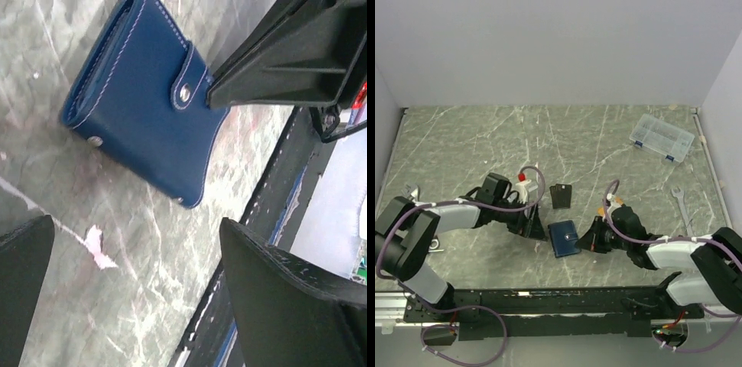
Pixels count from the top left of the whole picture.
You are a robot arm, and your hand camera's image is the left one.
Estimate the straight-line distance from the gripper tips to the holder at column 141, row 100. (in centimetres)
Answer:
6.1 cm
